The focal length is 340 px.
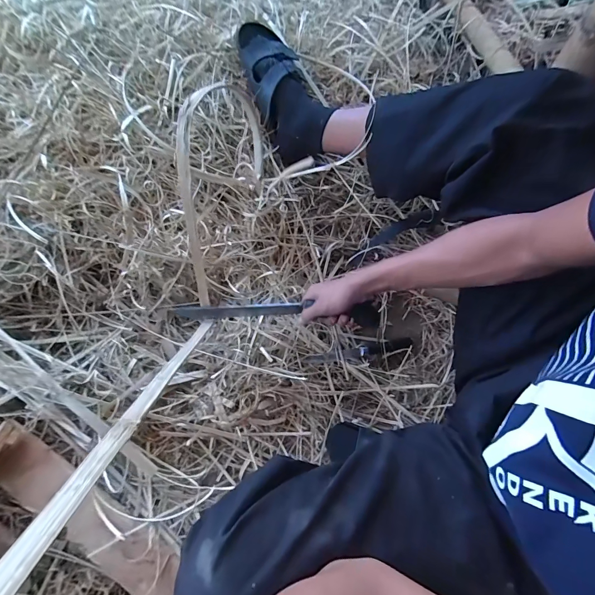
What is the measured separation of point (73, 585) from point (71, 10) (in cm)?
103.2

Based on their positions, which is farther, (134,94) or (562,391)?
(134,94)

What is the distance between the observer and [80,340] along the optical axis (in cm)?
62.1

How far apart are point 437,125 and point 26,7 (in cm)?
78.2

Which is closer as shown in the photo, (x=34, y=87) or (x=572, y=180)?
(x=572, y=180)

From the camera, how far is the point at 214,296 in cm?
66.4

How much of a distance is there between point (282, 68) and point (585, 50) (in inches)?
20.09

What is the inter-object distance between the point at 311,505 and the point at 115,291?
528 millimetres

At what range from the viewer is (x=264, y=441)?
603 millimetres

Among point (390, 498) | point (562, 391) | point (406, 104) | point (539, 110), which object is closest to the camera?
point (562, 391)

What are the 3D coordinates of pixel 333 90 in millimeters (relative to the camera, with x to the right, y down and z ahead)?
(75, -429, 698)

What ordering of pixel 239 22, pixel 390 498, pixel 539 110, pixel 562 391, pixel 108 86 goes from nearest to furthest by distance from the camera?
pixel 562 391 → pixel 390 498 → pixel 539 110 → pixel 108 86 → pixel 239 22

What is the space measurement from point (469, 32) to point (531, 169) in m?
0.51

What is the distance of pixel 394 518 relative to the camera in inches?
12.32

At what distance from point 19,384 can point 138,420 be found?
41.9 centimetres

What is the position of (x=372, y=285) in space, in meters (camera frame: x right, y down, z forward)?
(0.112, -0.018, 0.498)

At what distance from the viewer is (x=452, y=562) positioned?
297 mm

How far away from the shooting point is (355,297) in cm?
52.0

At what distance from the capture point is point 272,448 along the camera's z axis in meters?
0.60

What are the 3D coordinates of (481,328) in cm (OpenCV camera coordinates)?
(25.5, 4.3, 46.7)

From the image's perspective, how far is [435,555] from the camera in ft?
0.98

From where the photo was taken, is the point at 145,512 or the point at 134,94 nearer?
the point at 145,512

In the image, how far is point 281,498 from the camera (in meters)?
0.29
